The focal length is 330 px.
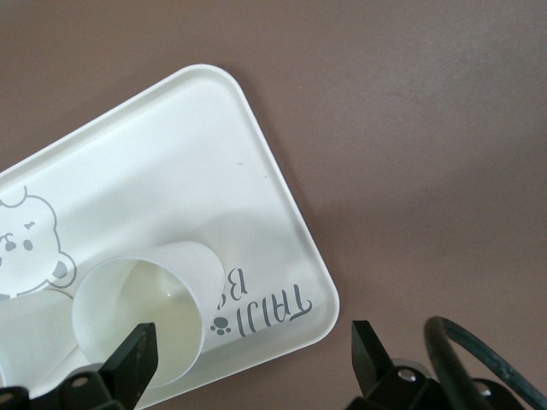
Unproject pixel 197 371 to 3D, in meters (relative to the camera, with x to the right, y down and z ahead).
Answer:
(-0.064, 0.135, 0.269)

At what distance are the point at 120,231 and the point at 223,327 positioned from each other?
112mm

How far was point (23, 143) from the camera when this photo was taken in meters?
0.268

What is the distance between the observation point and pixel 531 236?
0.753ft

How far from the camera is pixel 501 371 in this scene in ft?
0.618

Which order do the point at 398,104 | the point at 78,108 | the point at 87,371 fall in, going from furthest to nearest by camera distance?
1. the point at 78,108
2. the point at 398,104
3. the point at 87,371

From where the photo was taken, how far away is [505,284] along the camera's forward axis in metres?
0.235

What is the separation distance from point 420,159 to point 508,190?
64mm

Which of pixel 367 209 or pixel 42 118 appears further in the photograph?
pixel 42 118

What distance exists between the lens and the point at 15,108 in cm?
26.5

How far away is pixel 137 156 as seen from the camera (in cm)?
25.5

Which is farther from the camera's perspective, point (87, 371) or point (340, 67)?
point (340, 67)

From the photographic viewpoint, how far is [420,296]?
0.244 m

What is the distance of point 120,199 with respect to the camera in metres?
0.261

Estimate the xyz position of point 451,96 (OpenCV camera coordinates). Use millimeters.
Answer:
(121, -76, 226)

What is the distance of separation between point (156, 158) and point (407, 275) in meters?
0.208

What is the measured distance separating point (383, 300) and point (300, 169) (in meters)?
0.116
